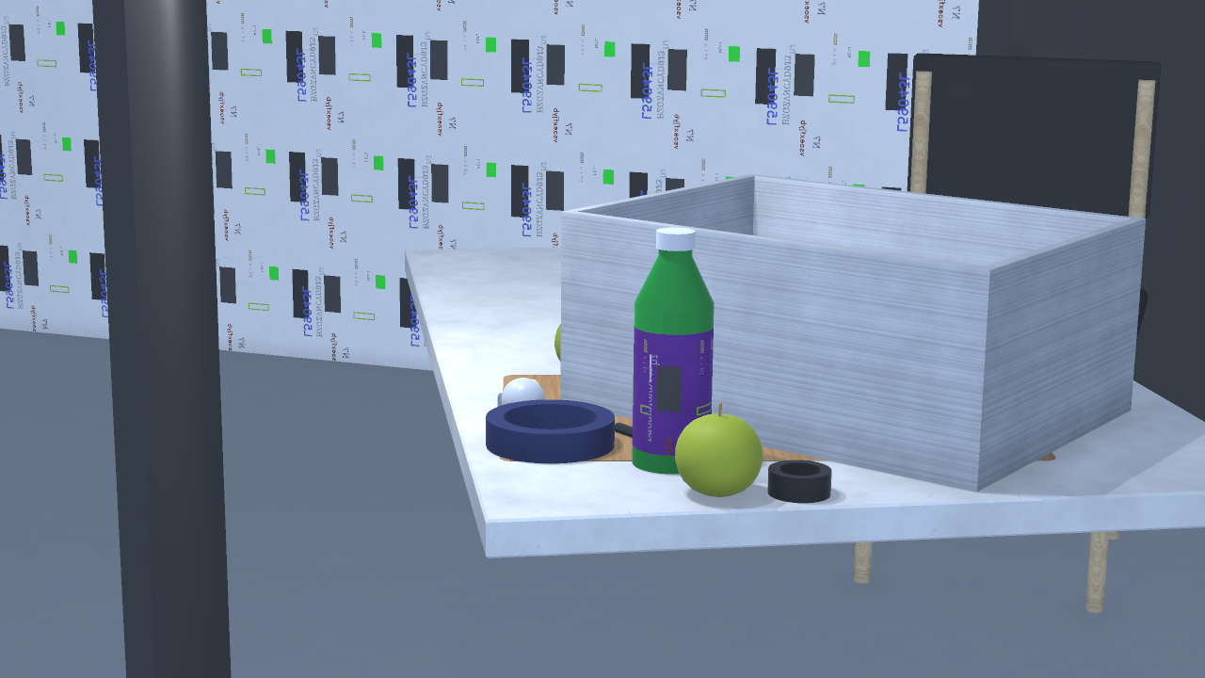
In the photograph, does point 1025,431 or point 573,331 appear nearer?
point 1025,431

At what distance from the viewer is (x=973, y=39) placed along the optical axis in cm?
394.7

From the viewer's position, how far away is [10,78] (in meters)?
4.741

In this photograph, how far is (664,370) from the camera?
1434mm

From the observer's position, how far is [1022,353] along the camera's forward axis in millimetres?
1447

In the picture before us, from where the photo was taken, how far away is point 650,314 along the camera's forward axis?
142.9 centimetres

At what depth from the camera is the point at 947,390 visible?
1.417 meters

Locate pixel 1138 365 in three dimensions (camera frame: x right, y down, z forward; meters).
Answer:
(0.991, 0.050, 3.478)

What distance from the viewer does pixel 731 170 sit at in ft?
13.711

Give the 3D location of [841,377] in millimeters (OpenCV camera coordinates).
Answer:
(187, 30, 1471)

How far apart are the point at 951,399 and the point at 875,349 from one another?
72 millimetres

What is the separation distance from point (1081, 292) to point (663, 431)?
36.5 cm

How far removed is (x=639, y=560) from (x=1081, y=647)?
30.11 inches

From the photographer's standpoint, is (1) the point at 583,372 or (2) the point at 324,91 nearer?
(1) the point at 583,372

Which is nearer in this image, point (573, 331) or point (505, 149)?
point (573, 331)

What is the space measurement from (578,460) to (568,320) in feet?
0.612

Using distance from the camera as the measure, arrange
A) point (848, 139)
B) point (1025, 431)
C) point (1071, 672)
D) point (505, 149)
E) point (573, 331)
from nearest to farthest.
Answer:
point (1025, 431), point (573, 331), point (1071, 672), point (848, 139), point (505, 149)

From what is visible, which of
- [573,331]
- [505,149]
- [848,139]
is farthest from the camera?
[505,149]

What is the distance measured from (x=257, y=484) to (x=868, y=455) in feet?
7.710

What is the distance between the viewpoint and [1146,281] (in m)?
3.442

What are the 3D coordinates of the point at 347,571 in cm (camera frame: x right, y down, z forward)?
(-43.0, 39.2, 318.1)

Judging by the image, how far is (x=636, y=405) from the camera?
145.7cm

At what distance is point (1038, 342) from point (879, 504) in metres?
0.198
